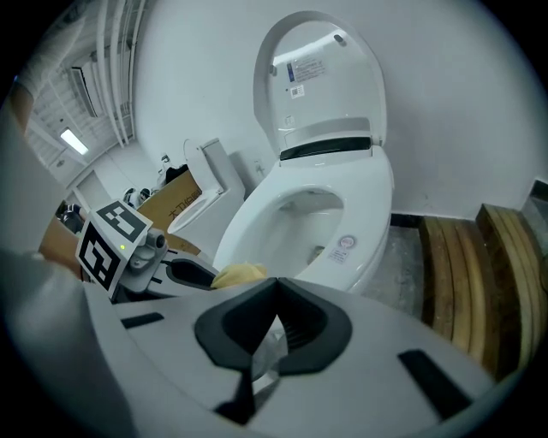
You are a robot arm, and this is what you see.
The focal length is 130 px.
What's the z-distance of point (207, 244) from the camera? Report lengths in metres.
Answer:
0.795 metres.
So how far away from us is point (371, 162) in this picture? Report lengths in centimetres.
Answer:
26.1 centimetres.
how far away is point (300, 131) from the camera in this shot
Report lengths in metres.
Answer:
0.421 metres.
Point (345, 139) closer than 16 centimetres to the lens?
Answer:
No.
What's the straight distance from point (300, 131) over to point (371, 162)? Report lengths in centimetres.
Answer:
28.0 centimetres.
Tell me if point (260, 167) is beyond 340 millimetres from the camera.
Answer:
Yes.
